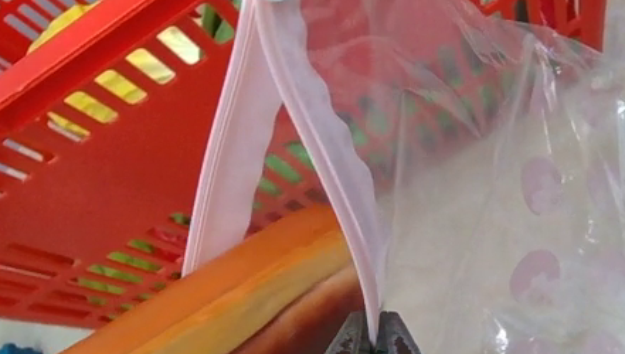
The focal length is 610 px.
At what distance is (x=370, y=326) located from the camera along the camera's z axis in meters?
0.131

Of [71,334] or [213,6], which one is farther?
[71,334]

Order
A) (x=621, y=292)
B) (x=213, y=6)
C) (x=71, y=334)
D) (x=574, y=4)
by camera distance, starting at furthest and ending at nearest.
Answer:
(x=71, y=334) → (x=574, y=4) → (x=621, y=292) → (x=213, y=6)

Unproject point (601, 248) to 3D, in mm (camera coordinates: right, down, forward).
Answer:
(150, 36, 300)

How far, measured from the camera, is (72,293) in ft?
1.265

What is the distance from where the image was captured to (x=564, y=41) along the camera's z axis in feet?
1.108

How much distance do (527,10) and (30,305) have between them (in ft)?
1.058

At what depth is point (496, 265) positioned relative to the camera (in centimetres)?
31.5

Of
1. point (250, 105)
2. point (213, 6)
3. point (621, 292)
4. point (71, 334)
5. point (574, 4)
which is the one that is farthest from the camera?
point (71, 334)

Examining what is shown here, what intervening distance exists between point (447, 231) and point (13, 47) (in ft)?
1.346

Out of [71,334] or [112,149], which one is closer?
[112,149]

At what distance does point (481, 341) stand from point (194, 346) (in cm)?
21.0

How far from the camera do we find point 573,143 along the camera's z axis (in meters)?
0.323

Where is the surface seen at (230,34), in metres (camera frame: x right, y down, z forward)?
(-0.033, -0.058, 0.266)

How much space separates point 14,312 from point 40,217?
0.094 meters

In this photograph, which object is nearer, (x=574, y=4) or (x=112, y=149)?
(x=112, y=149)

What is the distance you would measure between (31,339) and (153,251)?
218 mm

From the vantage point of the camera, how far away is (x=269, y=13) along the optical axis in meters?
0.127

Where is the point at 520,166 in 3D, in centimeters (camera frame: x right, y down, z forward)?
(11.3, -0.6, 32.4)

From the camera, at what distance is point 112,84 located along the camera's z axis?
0.936 feet

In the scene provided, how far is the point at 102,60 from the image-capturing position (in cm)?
24.0

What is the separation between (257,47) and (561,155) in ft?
0.787

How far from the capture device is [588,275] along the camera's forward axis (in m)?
0.299
